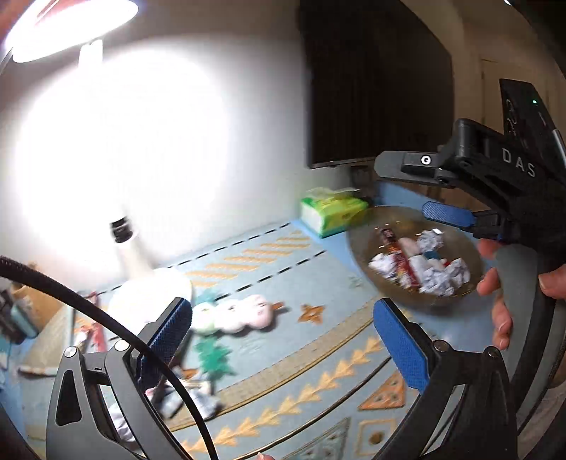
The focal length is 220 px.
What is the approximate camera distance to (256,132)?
396 millimetres

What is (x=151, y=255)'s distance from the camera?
1.257 ft

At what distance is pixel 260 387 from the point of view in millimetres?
217

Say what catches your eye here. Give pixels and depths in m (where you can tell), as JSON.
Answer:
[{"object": "white desk lamp", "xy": [142, 280], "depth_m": 0.308}, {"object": "round amber ribbed-glass bowl", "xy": [357, 244]}, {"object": "green tissue pack", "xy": [333, 212], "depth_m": 0.466}, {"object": "white-and-pink plush caterpillar toy", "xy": [234, 315], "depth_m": 0.279}, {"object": "red snack packet", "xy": [400, 258], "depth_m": 0.328}]

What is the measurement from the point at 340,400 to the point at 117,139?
49.5cm

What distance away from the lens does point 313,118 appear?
1.083 ft

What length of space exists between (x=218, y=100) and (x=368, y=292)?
429 millimetres

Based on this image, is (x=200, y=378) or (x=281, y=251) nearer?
(x=200, y=378)

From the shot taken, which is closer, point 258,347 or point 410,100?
point 258,347

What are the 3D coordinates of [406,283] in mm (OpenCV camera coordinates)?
(198, 74, 296)

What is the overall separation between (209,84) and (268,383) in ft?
1.534

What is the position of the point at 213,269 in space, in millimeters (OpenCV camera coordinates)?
(-131, 63, 404)

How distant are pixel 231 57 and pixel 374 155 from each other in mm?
373

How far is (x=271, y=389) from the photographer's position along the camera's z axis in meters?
0.214

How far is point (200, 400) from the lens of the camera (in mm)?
190

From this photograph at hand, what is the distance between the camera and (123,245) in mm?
268

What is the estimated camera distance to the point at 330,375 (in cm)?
22.7

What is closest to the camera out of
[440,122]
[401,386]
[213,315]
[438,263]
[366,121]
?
[401,386]
